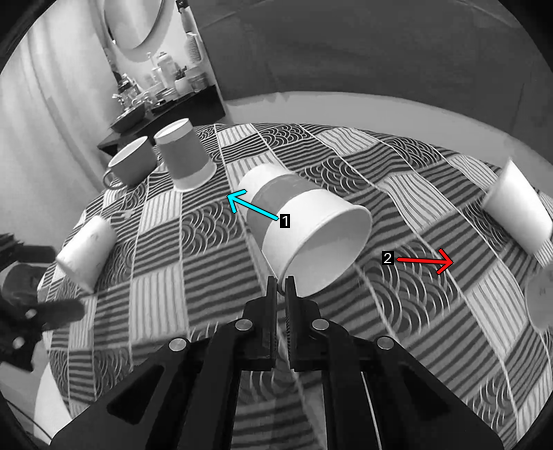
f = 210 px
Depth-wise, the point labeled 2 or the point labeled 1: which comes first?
point labeled 2

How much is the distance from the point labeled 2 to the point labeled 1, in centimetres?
24.9

